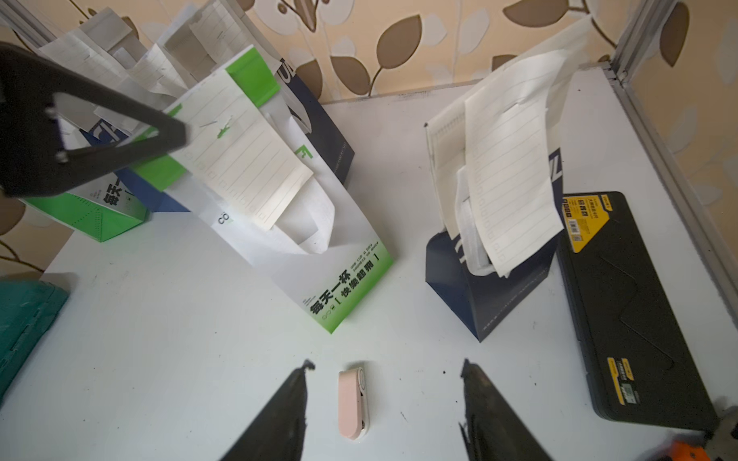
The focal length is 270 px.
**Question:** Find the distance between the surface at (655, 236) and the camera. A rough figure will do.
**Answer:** 33 cm.

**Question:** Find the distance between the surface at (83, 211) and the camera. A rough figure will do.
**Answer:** 53 cm.

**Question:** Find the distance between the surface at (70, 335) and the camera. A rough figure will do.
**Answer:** 49 cm.

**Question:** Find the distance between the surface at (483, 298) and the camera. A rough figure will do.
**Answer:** 26 cm.

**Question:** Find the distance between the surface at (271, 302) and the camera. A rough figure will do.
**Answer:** 43 cm.

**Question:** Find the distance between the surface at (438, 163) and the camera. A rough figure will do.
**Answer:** 16 cm.

